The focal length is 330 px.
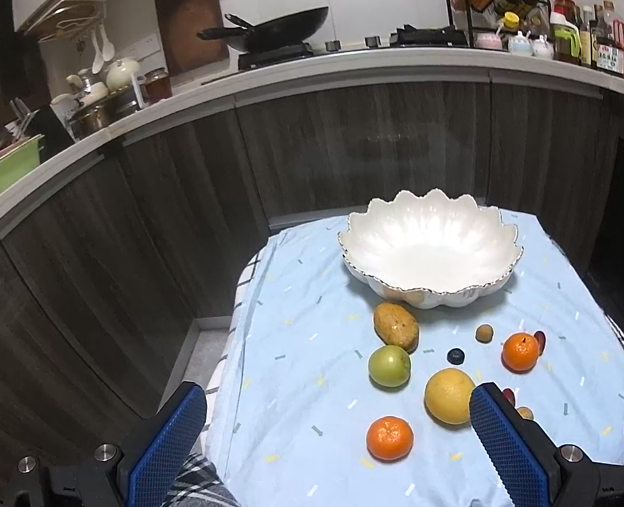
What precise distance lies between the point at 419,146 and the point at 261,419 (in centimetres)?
65.1

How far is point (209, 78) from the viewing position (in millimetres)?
1106

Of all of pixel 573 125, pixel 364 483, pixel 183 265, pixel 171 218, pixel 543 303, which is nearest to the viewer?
pixel 364 483

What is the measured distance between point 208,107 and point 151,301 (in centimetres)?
56.6

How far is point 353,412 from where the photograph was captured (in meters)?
0.319

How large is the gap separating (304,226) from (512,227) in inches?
15.78

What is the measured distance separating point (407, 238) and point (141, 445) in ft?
1.778

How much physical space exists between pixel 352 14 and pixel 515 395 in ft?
4.060

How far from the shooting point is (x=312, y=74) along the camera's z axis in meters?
0.615

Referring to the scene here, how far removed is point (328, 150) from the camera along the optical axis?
2.400ft

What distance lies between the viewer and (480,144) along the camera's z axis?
0.673 meters

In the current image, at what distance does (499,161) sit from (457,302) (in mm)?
509

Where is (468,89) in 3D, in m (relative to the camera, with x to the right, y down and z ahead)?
(0.337, -0.379, 0.602)

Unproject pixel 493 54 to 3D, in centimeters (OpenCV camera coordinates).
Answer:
(37.2, -44.5, 52.3)

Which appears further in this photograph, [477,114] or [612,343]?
[477,114]

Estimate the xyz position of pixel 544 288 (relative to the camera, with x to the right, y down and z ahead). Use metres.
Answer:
(0.348, 0.043, 0.397)

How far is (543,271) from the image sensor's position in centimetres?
42.6

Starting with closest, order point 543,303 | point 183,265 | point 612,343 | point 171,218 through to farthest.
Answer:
point 612,343, point 543,303, point 171,218, point 183,265

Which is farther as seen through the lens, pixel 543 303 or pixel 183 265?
pixel 183 265

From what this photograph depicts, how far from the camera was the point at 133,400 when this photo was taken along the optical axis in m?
0.707

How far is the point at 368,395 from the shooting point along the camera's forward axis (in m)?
0.333

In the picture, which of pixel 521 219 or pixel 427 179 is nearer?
pixel 521 219

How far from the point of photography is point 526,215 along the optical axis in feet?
1.793
